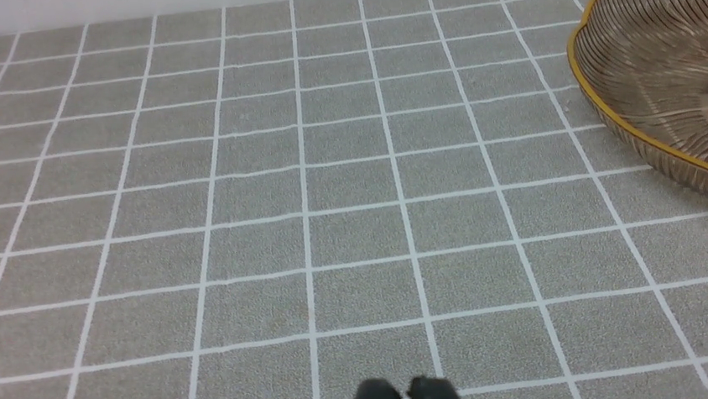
lens-to-point (245, 4) distance (centimeters)	58.6
point (495, 156) observed depth (centimeters)	40.1
line length point (289, 118) to point (526, 354) (centimeters)	21.9
larger camera distance point (193, 175) or point (526, 354)	point (193, 175)
point (482, 63) depth estimate (centimeters)	48.2
point (289, 118) depth (centimeters)	45.2
